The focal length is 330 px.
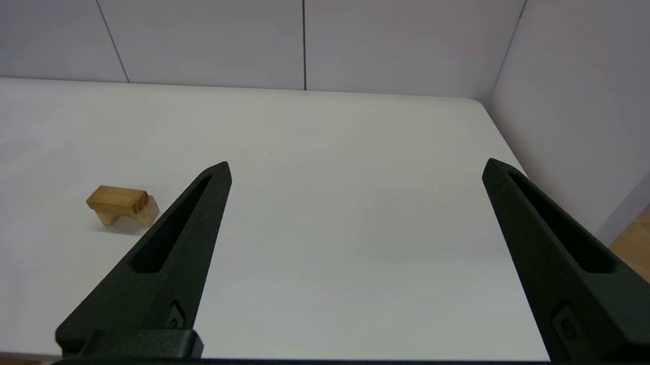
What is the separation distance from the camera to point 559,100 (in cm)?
47.1

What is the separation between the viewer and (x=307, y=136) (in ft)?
1.846

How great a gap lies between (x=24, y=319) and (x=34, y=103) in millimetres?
529

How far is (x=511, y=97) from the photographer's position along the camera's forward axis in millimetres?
610

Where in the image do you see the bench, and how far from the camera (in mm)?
[119,199], 366 mm

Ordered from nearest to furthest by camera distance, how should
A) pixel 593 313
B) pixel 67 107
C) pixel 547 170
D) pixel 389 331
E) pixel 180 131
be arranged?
pixel 593 313
pixel 389 331
pixel 547 170
pixel 180 131
pixel 67 107

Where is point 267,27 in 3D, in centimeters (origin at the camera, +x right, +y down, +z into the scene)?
(-11.1, -30.1, 62.3)

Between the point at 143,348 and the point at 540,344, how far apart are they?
0.344 m

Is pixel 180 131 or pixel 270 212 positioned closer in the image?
pixel 270 212

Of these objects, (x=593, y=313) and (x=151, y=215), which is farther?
(x=151, y=215)

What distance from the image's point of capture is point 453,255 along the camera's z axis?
370 mm

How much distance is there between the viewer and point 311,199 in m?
0.439

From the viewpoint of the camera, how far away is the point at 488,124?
605mm

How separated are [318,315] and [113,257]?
0.779 feet

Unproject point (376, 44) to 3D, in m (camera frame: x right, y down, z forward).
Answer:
(0.098, -0.271, 0.633)

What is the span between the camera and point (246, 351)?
0.936ft

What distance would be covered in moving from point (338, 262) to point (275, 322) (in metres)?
0.092

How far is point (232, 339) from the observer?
29.2 cm
